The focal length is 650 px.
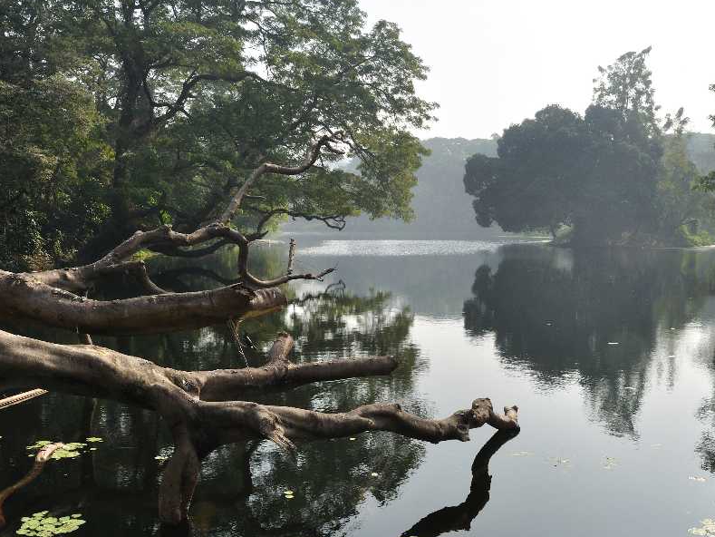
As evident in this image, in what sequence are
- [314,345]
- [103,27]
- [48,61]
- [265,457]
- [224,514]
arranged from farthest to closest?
[103,27], [48,61], [314,345], [265,457], [224,514]

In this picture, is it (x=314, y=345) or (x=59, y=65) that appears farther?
(x=59, y=65)

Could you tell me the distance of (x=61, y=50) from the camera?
27790mm

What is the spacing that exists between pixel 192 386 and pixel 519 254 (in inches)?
2354

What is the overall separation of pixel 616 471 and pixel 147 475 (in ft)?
21.4

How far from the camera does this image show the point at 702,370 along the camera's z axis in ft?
51.0

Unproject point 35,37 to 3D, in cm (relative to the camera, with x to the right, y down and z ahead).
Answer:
(-1374, -982, 2801)

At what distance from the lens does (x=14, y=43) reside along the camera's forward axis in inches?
1036

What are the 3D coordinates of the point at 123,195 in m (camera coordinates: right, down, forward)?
(-11.67, -3.61, 32.40)

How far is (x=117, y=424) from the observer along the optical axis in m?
10.7

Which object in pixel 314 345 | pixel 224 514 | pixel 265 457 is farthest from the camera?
pixel 314 345

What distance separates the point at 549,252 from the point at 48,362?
216 ft

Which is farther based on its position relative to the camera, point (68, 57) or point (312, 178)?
point (312, 178)

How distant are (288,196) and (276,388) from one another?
98.7 ft

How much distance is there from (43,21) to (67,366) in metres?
28.0

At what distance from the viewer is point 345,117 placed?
36.4m

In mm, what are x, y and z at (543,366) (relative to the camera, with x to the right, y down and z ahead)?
(4631, 2440, 16079)

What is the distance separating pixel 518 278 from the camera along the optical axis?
38885 millimetres

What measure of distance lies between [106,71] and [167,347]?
84.4ft

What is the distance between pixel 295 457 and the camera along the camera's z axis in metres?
9.33

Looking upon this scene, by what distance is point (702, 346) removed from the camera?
60.5 feet

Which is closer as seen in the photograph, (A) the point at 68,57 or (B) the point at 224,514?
(B) the point at 224,514

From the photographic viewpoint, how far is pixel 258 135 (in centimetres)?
3380
